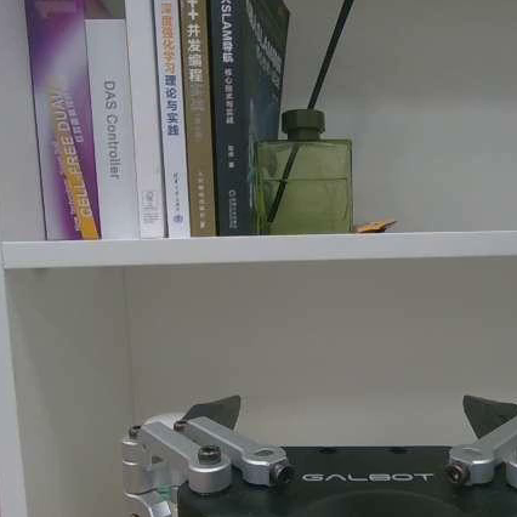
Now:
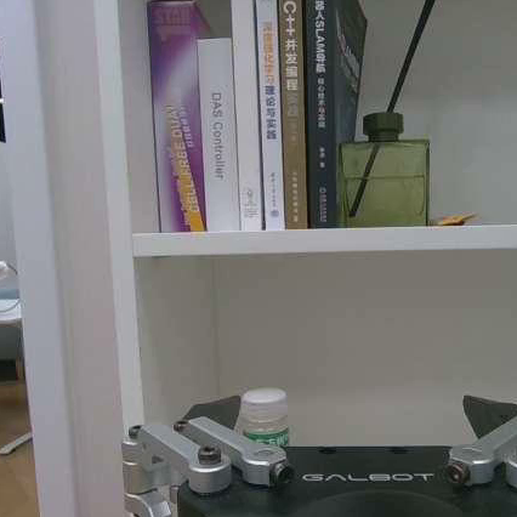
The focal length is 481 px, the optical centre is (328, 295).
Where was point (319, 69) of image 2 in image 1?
[226, 59]
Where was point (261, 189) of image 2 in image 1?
[163, 192]
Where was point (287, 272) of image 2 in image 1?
[206, 280]
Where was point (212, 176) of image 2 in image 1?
[107, 176]
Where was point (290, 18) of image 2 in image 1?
[192, 1]
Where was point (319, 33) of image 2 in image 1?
[226, 18]
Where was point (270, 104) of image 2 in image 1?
[170, 96]
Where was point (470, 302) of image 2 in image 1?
[401, 310]
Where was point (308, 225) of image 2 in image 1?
[217, 231]
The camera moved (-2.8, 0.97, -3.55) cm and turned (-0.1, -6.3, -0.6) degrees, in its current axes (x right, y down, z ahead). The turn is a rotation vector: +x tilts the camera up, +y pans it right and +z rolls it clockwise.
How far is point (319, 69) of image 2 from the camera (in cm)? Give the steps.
In image 1: (226, 59)
Lens distortion: small
With the camera's turn undone = (226, 59) rotated by (0.1, 6.3, 0.6) degrees = (283, 61)
Parallax in x = 283 − 319 = -36 px
Pixels from centre = 283 − 328 = -45 px
Depth = (focal length × move right − pixels from centre × move ahead) / parallax = (481 × (-2.8) − (-45) × (-3.55)) / (-36) = (-1346.8 − 159.75) / (-36) = -1506.55 / (-36) = 41.8 cm
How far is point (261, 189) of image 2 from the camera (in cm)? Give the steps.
In image 1: (163, 192)
Lens distortion: small
With the camera's turn undone = (163, 192) rotated by (0.1, 6.3, 0.6) degrees = (221, 193)
Parallax in x = 221 − 261 = -40 px
Pixels from centre = 221 − 328 = -107 px
Depth = (focal length × move right − pixels from centre × move ahead) / parallax = (481 × (-2.8) − (-107) × (-3.55)) / (-40) = (-1346.8 − 379.85) / (-40) = -1726.65 / (-40) = 43.2 cm
